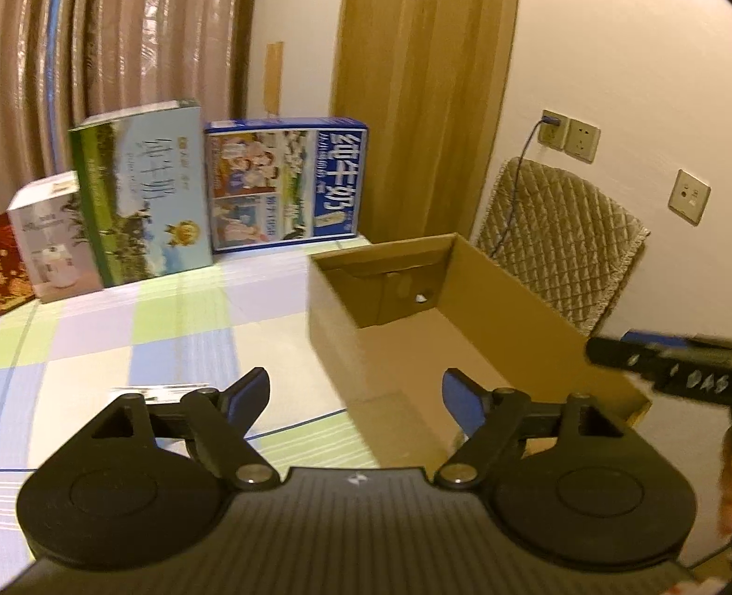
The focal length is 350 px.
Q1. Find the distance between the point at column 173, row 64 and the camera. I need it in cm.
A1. 95.3 cm

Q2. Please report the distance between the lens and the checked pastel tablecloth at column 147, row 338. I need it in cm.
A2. 40.5 cm

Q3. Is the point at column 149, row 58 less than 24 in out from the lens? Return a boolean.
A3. False

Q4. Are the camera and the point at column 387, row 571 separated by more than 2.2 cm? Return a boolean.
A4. True

